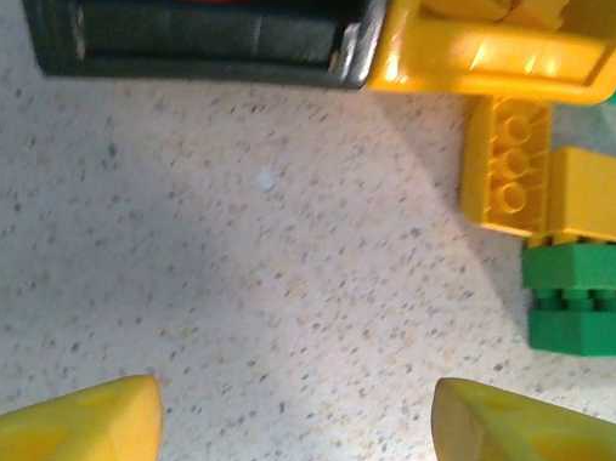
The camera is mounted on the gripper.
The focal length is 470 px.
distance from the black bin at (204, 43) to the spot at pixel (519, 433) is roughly 15.2 centimetres
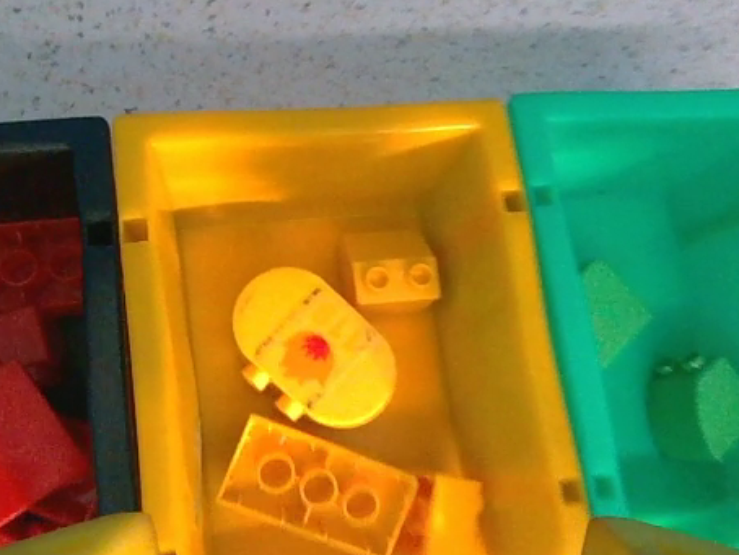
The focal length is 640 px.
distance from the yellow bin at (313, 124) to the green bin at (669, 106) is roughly 12.1 centimetres
